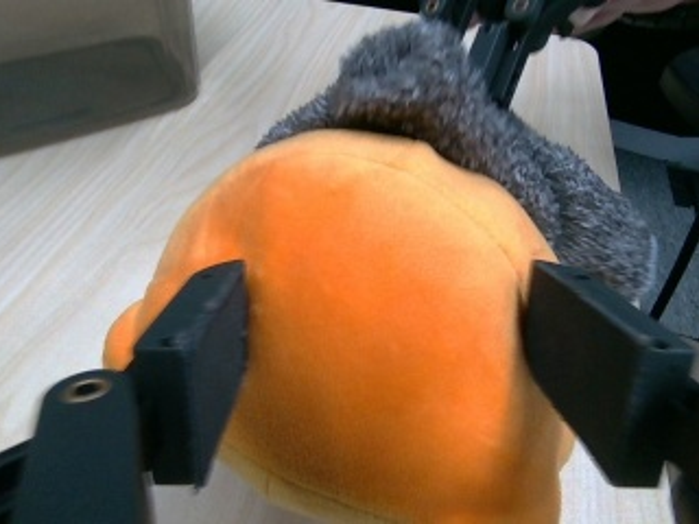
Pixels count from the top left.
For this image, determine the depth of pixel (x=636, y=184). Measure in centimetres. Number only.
129.1
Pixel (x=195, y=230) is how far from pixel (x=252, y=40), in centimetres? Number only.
33.9
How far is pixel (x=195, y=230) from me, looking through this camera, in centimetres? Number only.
10.7
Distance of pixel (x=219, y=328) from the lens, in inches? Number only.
3.1
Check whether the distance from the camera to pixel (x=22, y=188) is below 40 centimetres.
Yes
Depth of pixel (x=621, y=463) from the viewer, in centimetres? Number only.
7.0
